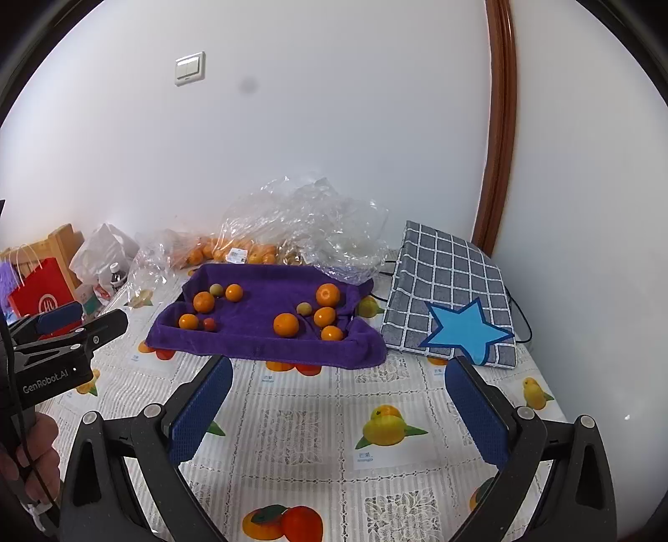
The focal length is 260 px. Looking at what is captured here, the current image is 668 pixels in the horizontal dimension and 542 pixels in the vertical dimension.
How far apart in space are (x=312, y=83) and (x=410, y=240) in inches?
17.59

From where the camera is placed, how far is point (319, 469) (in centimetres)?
23.0

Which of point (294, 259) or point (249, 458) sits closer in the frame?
point (249, 458)

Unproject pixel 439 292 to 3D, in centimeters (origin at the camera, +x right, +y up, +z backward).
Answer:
(19.3, -1.7, -46.8)

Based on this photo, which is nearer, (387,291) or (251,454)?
(251,454)

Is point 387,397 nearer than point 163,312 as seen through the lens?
Yes

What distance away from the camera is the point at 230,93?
467 millimetres

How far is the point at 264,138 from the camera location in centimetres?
54.2

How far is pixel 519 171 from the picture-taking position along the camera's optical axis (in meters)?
0.479

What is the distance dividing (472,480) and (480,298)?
1.111 feet

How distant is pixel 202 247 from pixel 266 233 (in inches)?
7.14

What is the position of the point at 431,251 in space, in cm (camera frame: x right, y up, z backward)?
(19.8, 7.0, -52.7)

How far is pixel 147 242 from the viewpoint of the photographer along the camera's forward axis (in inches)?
20.11

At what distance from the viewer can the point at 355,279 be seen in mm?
479

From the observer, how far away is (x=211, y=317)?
425 mm

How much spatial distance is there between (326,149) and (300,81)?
193 mm

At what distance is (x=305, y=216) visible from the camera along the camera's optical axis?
571 mm
